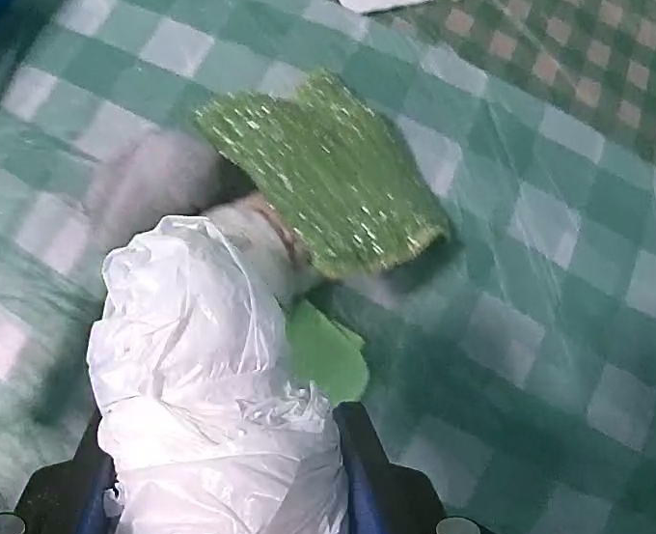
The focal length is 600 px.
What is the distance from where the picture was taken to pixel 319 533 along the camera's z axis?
0.085 metres

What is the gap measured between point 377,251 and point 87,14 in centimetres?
21.7

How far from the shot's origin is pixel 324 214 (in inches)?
8.95

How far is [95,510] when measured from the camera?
81 millimetres

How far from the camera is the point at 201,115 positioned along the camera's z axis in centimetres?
24.7

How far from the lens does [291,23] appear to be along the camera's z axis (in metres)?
0.294

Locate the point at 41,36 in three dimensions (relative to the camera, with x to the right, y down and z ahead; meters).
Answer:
(-0.159, -0.134, 0.293)

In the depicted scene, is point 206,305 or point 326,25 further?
point 326,25

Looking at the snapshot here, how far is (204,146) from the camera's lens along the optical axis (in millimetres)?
242

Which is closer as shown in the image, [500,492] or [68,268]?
[500,492]

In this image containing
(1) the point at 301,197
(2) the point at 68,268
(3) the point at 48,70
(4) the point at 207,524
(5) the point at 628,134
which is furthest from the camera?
(5) the point at 628,134

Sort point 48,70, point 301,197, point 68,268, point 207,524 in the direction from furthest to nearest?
point 48,70
point 68,268
point 301,197
point 207,524

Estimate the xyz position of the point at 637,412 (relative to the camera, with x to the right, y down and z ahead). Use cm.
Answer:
(14.7, 6.6, 24.7)

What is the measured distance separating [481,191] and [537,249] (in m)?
0.037

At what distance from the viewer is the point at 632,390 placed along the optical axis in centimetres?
24.9

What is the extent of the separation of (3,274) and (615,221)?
30.1 centimetres

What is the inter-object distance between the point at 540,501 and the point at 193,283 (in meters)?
0.210

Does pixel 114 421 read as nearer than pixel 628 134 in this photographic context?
Yes

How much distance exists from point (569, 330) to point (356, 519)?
19.6 cm

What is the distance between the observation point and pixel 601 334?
0.839 feet

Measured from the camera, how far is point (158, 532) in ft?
0.269

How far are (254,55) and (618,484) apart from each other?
27.3cm

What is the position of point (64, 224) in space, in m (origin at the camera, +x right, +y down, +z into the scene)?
(-0.126, -0.021, 0.266)
